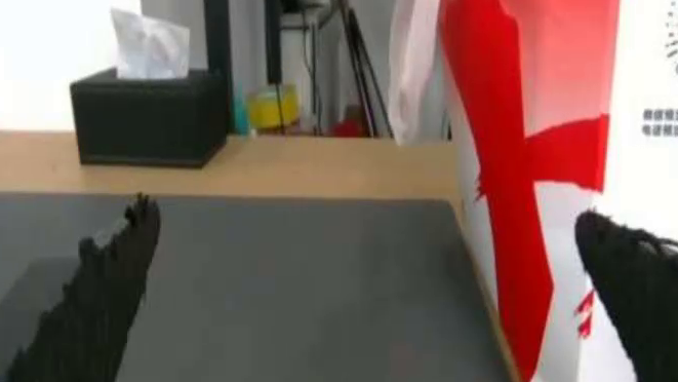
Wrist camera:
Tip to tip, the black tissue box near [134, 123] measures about 23 centimetres.
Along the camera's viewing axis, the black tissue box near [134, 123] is 73 centimetres out.
